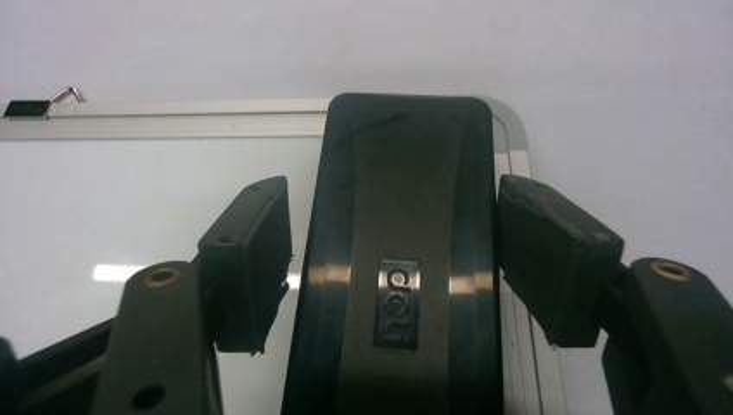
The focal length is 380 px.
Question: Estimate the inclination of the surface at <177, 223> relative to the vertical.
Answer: 88°

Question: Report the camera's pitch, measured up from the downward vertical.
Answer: 24°

